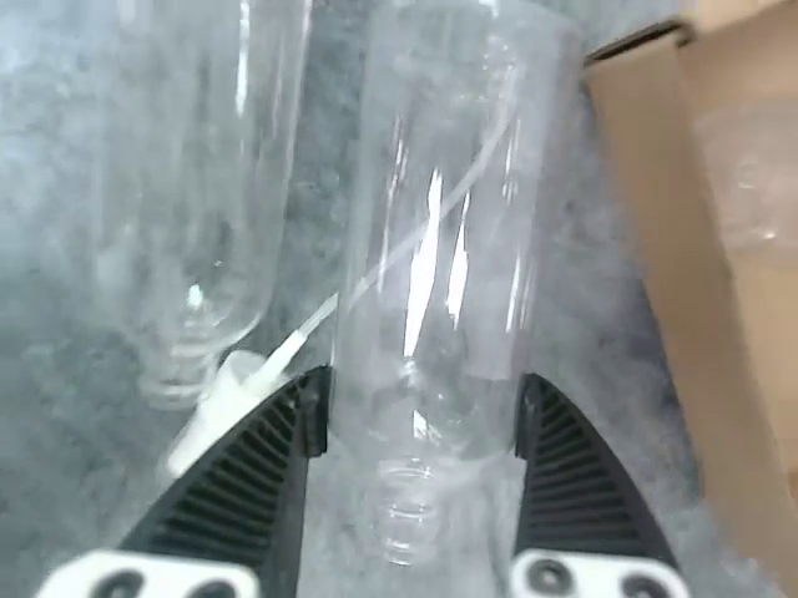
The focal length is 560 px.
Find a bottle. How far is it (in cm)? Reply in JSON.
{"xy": [203, 74], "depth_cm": 14.4}
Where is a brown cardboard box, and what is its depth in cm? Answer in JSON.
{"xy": [725, 305], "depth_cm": 13.2}
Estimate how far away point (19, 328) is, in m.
0.158
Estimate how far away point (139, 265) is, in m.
0.155
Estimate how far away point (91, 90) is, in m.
0.143
